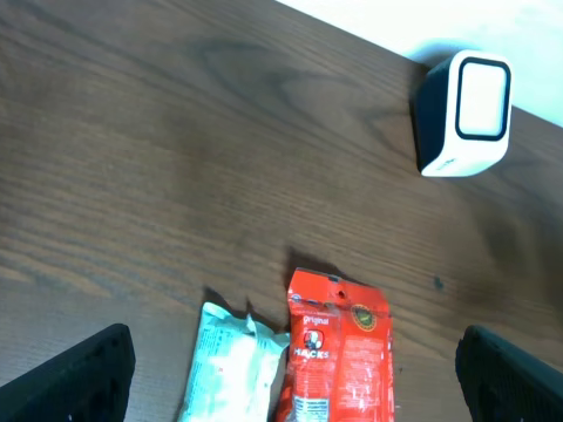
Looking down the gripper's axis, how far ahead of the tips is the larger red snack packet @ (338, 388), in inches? approx. 6.3 inches
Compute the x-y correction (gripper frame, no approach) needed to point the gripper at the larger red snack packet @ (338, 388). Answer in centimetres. 4.1 centimetres right; 21.4 centimetres down
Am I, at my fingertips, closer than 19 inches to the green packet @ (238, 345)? yep
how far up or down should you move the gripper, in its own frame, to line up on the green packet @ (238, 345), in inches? 6.6 inches down
